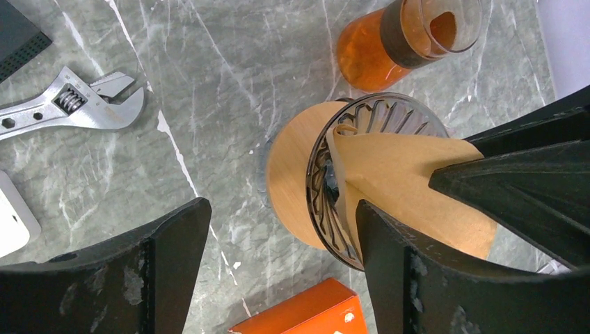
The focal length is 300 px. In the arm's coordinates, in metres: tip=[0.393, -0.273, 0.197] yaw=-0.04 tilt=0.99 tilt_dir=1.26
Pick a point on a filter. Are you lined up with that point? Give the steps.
Filter: at (410, 188)
Going straight down, the gripper lands at: (224, 191)
Offset right in the image ≈ 0.065 m
Offset up in the image ≈ 0.008 m
Image right, in the arm's axes = (cos(yaw), sin(yaw)) = (cos(-0.04), sin(-0.04)) = (0.999, -0.040)
Image up, in the arm's axes = (-sin(yaw), cos(yaw)) = (0.040, 0.999)
Move = offset right × image right + offset up × image up = 0.065 × (0.999, -0.040) + 0.008 × (0.040, 0.999) = (0.065, 0.005) m
Target = tip + move = (0.393, -0.273) + (0.065, 0.005) = (0.458, -0.268) m
Distance to move = √(0.065² + 0.005²) = 0.065 m
Lined up (within 0.02 m)? 0.065 ≥ 0.02, so no
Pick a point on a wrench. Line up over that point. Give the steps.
Wrench: at (69, 108)
Going straight down, the gripper lands at: (224, 191)
Offset right in the image ≈ -0.136 m
Offset up in the image ≈ 0.072 m
Image right, in the arm's axes = (cos(yaw), sin(yaw)) = (cos(-0.04), sin(-0.04)) = (0.999, -0.040)
Image up, in the arm's axes = (-sin(yaw), cos(yaw)) = (0.040, 0.999)
Move = offset right × image right + offset up × image up = -0.136 × (0.999, -0.040) + 0.072 × (0.040, 0.999) = (-0.133, 0.077) m
Target = tip + move = (0.393, -0.273) + (-0.133, 0.077) = (0.260, -0.196) m
Distance to move = √((-0.133)² + 0.077²) = 0.154 m
Lined up to begin with (within 0.02 m)? 0.154 ≥ 0.02, so no
